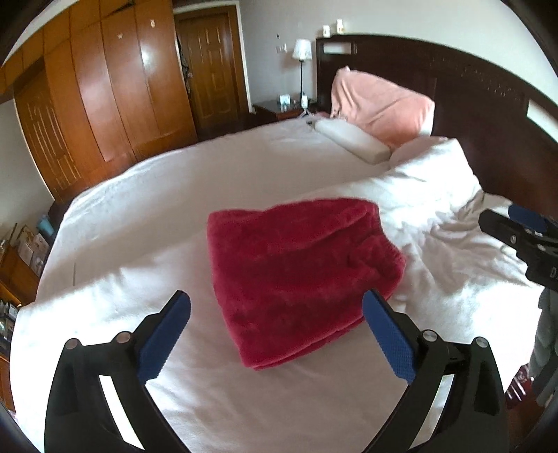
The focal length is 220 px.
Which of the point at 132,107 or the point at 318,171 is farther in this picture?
the point at 132,107

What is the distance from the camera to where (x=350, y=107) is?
1.009 meters

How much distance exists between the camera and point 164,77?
62.05 inches

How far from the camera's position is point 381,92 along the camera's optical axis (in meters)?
0.793

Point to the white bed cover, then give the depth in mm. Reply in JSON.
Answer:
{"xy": [146, 223], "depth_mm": 720}

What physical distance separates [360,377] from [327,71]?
1.625m

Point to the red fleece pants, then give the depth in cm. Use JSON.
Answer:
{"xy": [296, 275], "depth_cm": 30.6}

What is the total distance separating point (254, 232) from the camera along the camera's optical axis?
1.106 feet

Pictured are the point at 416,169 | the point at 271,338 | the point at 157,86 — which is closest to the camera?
the point at 271,338

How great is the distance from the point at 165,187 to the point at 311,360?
3.005 ft

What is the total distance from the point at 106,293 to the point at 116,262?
11.91 inches

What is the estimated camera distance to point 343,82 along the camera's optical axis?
96.5cm

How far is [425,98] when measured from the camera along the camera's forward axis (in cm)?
63.0

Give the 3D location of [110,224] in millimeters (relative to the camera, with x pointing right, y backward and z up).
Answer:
(-738, -737, 24)

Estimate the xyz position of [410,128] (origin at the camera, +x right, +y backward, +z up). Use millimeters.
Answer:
(593, -736, 451)

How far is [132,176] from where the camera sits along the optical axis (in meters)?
1.027

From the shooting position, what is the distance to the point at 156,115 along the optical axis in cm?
181.1

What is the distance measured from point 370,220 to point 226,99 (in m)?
3.138

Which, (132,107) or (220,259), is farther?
(132,107)
